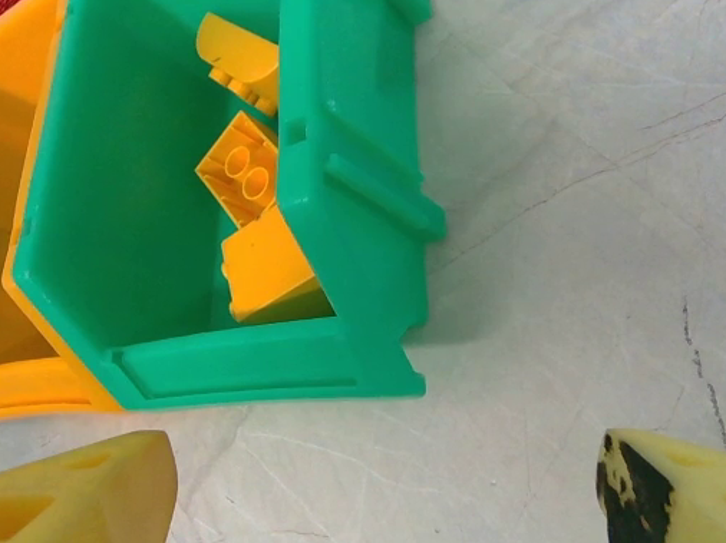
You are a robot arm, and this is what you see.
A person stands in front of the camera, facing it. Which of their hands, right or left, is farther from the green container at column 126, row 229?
left
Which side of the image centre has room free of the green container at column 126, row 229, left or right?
right
